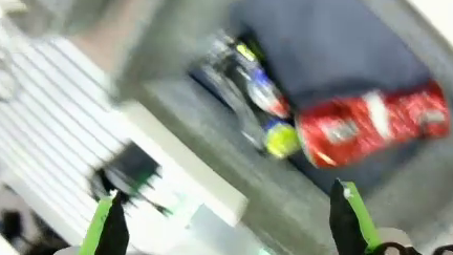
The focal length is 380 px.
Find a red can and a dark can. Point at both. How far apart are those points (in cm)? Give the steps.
Red can: pixel (370, 127), depth ≈ 30.0 cm
Dark can: pixel (246, 88), depth ≈ 32.6 cm
Offset in the image plane ≈ 10.7 cm
Depth offset = 32.6 - 30.0 = 2.6 cm
Straight-line distance = √(offset in the image plane² + depth offset²) = √(10.7² + 2.6²) = 11.0 cm
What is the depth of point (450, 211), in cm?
25.6
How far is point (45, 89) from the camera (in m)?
0.641
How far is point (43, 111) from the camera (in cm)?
66.3
